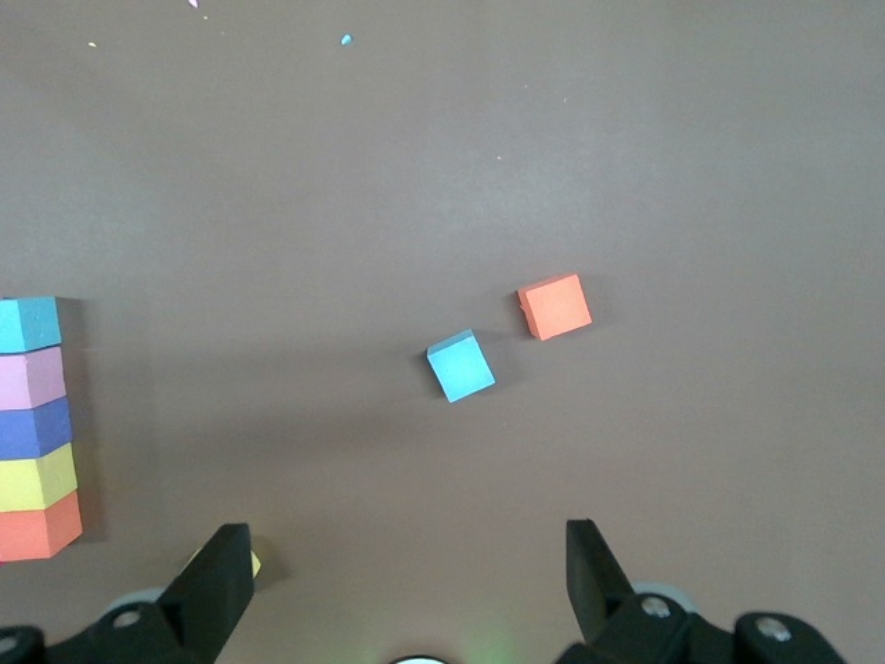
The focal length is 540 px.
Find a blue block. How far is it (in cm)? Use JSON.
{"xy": [457, 358], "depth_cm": 61.1}
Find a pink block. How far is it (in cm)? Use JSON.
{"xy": [32, 379], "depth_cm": 61.3}
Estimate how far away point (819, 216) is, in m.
0.657
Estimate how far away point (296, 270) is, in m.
0.652
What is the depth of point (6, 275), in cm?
64.3
